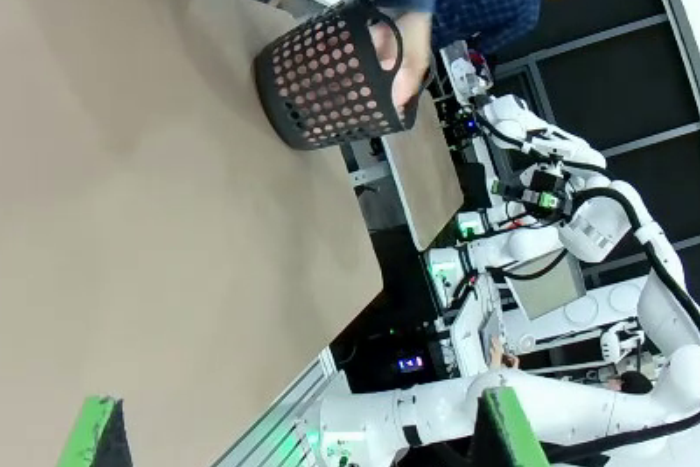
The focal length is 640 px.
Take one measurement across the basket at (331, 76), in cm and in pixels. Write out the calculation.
True size: about 20.7 cm
Edge pixels: (315, 15), (349, 140)
Size in pixels = sqrt((349 - 315)^2 + (140 - 15)^2) = 130 px
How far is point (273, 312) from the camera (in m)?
0.842
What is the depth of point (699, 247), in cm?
397.8
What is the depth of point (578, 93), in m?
4.158
